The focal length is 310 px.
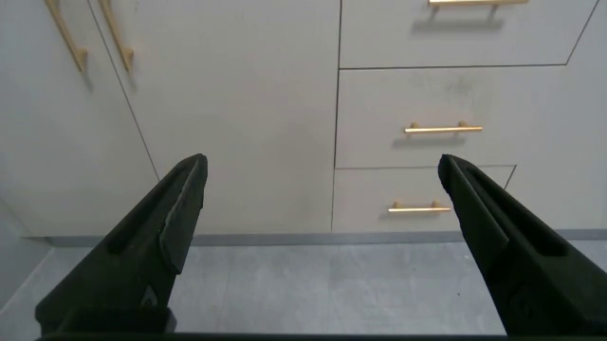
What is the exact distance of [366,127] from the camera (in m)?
0.588

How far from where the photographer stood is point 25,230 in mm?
793

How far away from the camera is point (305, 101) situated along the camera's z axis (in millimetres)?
559

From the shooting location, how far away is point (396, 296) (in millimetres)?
747

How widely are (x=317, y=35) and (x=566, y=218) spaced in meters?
0.762

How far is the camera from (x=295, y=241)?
851 mm

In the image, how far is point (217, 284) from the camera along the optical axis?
794 millimetres

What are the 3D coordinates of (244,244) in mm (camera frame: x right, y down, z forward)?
(-166, 209, 870)

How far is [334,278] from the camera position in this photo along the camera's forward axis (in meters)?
0.784

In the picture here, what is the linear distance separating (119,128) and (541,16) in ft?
2.473

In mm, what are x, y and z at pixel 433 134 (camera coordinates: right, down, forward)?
(251, -68, 600)

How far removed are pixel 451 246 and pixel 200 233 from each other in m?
0.663

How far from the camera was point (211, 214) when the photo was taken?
74.4cm

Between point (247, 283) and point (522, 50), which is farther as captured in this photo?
point (247, 283)

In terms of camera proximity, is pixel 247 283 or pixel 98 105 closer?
pixel 98 105

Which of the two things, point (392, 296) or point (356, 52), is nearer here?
point (356, 52)

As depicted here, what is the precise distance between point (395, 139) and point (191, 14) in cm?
41.5

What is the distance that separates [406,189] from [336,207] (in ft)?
0.526

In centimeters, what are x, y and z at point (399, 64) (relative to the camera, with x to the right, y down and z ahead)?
(16.1, -17.6, 51.8)

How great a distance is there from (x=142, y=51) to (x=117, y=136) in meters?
0.199

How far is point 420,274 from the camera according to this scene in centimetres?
78.4
